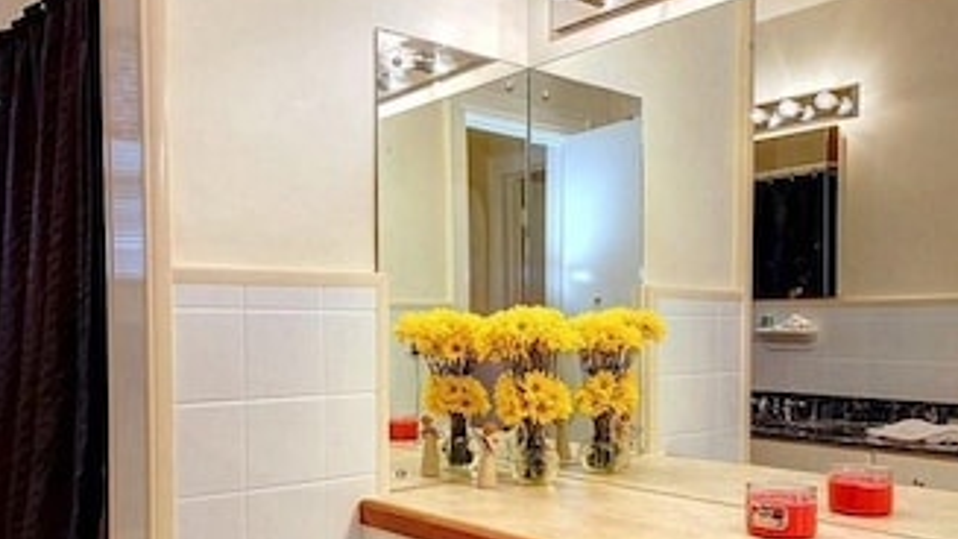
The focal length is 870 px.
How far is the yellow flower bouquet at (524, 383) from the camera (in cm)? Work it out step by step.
Opposite edges: (529, 305), (529, 480)
Actual size ≈ 35.4 cm
Size in pixels = 480 - 305 = 175 px
Depth = focal length · actual size / size in pixels = 870 · 35.4 / 175 = 176.0 cm
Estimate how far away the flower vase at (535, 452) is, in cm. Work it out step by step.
Opposite edges: (535, 422), (535, 484)
Actual size ≈ 12.4 cm
Size in pixels = 484 - 422 = 62 px
Depth = focal length · actual size / size in pixels = 870 · 12.4 / 62 = 174.0 cm
